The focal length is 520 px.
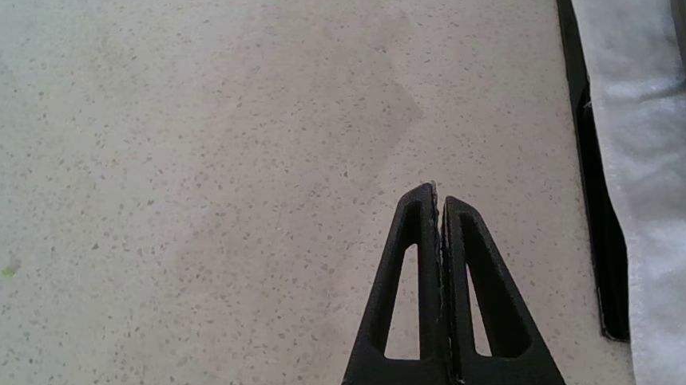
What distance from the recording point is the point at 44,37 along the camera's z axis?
17.64 inches

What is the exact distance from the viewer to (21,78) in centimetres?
42.0

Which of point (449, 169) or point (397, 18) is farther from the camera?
point (397, 18)

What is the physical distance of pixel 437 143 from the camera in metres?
0.384

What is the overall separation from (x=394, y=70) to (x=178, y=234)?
0.216 metres

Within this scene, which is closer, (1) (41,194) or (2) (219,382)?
(2) (219,382)

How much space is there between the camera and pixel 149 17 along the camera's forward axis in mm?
464

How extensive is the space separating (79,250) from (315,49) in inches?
9.40

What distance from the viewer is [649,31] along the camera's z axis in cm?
43.3

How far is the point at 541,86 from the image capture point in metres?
0.423

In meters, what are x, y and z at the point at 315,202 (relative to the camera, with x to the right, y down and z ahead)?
(-0.017, 0.007, 0.353)

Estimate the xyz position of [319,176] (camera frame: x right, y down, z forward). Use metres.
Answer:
(-0.016, -0.011, 0.366)

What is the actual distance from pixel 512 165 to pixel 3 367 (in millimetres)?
340

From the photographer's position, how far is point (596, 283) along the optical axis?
31.4 centimetres

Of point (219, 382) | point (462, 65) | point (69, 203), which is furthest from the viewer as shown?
point (462, 65)

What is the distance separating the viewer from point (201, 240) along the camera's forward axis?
33.5cm

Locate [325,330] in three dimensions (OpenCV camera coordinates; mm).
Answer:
(-10, 80, 299)

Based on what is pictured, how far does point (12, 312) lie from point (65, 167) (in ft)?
0.343

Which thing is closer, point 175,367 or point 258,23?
point 175,367

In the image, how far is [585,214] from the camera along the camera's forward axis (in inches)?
13.70

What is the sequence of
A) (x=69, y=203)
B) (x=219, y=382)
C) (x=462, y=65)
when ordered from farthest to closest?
1. (x=462, y=65)
2. (x=69, y=203)
3. (x=219, y=382)

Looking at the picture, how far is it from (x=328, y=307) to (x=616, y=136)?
9.90 inches

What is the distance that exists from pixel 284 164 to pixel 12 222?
0.576 feet
